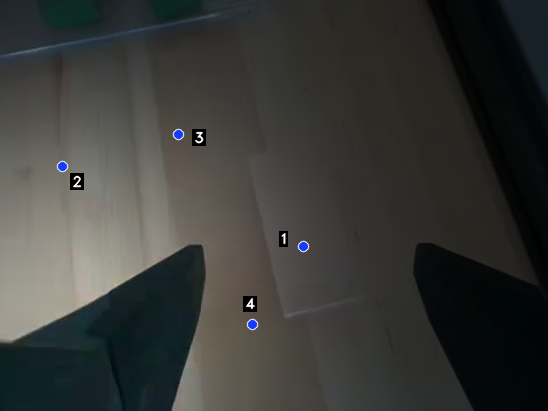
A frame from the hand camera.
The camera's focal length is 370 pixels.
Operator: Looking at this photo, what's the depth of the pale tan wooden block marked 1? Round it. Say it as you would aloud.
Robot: Six inches.
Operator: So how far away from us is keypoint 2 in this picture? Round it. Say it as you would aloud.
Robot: Six inches.
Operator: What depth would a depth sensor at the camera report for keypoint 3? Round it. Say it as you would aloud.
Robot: Six inches.
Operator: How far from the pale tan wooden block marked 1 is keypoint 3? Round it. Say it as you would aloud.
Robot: Three inches.
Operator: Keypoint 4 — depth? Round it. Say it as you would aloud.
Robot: Six inches.
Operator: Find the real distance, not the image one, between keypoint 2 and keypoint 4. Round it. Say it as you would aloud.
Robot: Four inches.
